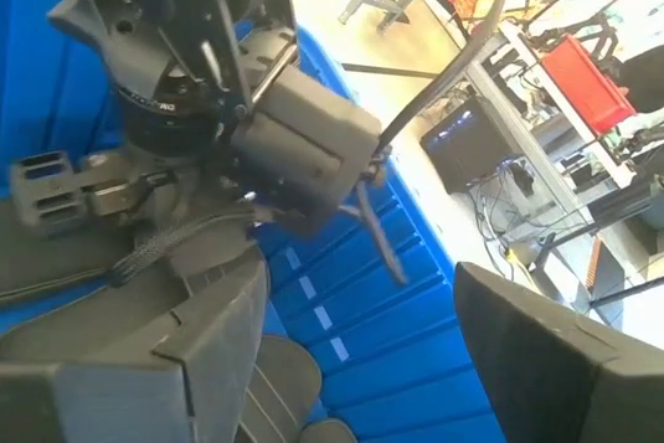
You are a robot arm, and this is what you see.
Determine the length of the red box at column 603, row 108.
1) 1.14 metres
2) 0.81 metres
3) 0.58 metres
3
the bin at column 19, row 91 vs the red box at column 603, row 108, which is further away
1) the bin
2) the red box
2
